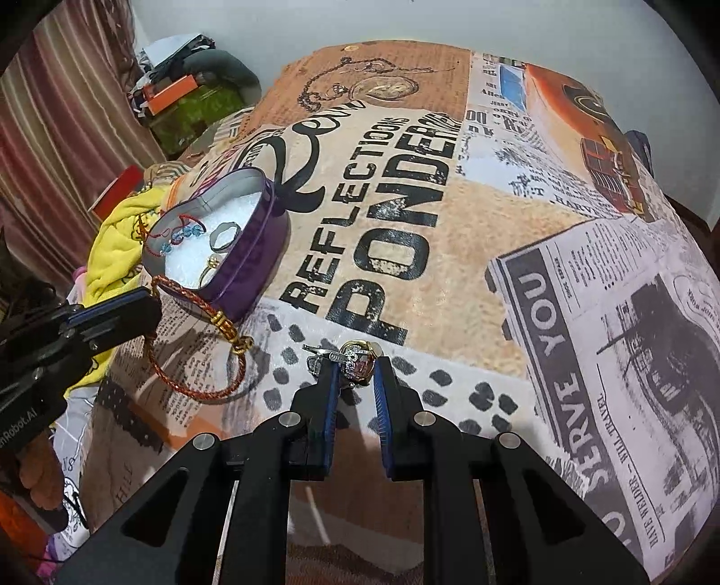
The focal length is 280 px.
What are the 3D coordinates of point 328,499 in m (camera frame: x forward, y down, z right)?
(0.096, 0.086, -0.010)

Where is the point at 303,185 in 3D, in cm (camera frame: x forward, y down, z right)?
(18.7, -8.1, -3.5)

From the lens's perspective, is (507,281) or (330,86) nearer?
(507,281)

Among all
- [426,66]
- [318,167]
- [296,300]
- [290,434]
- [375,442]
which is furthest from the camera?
[426,66]

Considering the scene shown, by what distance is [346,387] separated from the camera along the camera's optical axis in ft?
0.405

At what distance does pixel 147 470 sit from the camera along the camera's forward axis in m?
0.098

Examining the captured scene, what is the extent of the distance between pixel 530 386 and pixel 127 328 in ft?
0.619

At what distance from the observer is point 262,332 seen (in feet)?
0.454

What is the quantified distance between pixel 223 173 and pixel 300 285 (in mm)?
158

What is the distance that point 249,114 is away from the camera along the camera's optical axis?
435mm

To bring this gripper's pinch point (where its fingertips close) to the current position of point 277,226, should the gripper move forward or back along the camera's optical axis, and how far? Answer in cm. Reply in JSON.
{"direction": "forward", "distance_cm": 3.1}

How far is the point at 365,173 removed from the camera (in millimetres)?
173

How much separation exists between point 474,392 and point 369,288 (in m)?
0.073

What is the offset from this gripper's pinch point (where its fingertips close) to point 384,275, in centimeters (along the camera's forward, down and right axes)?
(1.4, -4.8, 1.6)

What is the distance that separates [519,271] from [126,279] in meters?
0.516

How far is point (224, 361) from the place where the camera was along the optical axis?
0.132 meters

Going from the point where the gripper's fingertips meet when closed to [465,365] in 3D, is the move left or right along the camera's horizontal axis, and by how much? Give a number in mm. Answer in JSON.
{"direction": "right", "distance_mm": 52}

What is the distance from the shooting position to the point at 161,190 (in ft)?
1.359

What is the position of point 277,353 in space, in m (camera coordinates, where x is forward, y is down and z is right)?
(0.134, 0.028, -0.037)

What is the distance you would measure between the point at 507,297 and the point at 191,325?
17.8 centimetres

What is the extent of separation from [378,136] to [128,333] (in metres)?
0.208

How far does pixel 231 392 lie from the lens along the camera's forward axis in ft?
0.399

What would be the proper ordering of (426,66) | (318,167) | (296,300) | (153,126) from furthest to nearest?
(153,126)
(426,66)
(318,167)
(296,300)

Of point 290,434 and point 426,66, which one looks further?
point 426,66

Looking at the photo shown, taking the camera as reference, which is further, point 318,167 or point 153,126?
point 153,126

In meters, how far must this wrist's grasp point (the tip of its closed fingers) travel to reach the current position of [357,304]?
0.035

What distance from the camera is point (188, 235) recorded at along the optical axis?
0.163 metres
